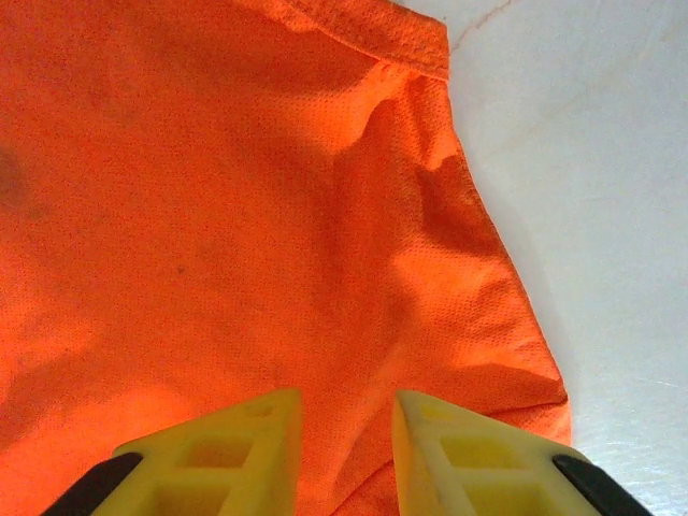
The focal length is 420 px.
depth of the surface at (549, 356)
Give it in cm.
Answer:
Roughly 15.9 cm
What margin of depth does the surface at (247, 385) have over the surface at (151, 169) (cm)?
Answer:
Roughly 2.9 cm
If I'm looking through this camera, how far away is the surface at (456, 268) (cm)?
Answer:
Roughly 15.0 cm
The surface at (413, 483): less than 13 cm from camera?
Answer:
Yes
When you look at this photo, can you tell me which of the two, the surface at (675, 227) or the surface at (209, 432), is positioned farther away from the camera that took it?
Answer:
The surface at (675, 227)
